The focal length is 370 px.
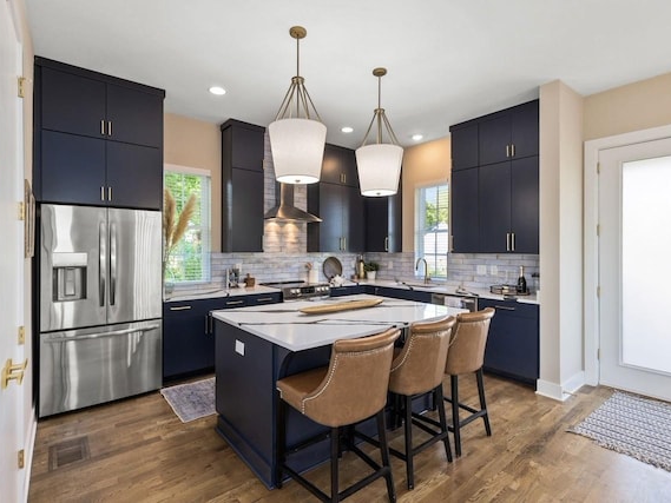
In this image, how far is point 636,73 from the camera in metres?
3.40

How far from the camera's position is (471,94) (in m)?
3.80

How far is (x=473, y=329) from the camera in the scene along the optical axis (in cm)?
257

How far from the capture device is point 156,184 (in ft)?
11.8

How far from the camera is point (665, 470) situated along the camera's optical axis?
2.37 meters

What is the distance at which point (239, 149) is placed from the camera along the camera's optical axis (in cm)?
454

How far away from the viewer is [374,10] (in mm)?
2470

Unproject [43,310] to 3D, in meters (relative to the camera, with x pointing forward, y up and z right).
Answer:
(2.92, -0.48, -2.37)

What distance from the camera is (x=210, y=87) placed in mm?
3612

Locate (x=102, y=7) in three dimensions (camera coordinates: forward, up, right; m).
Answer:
(2.40, 1.62, -1.55)

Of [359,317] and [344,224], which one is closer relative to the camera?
[359,317]

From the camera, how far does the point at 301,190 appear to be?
214 inches

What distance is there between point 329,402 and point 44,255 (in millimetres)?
2667

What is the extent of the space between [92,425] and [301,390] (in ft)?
6.71

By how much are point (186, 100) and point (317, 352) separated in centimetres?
310

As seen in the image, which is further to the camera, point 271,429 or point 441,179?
point 441,179

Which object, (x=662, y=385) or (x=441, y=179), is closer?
(x=662, y=385)

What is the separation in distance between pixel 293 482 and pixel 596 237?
366cm

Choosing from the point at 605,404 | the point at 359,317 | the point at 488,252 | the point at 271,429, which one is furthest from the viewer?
the point at 488,252

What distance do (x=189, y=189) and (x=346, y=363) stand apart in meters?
3.47

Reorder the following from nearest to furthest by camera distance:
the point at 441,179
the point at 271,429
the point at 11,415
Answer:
1. the point at 11,415
2. the point at 271,429
3. the point at 441,179

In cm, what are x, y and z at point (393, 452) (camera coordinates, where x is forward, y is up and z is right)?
(229, -125, 36)

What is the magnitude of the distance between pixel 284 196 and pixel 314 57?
224 centimetres
